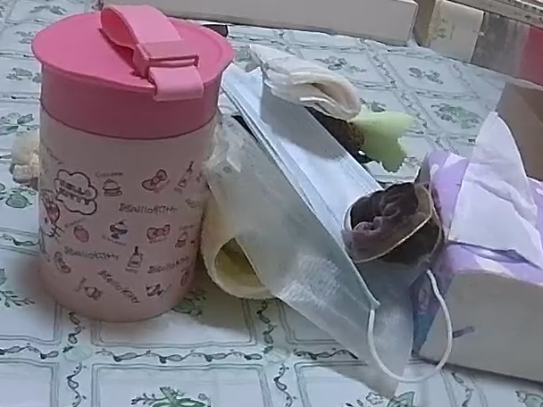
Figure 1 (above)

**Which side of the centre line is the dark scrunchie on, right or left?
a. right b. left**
a

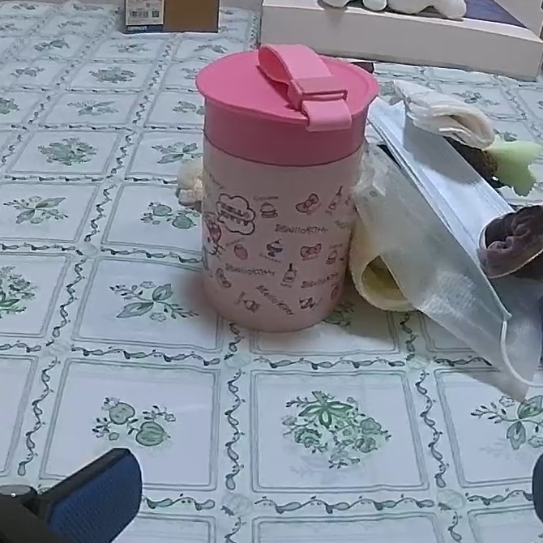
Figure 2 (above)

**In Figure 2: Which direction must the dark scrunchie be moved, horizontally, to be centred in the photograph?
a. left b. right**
a

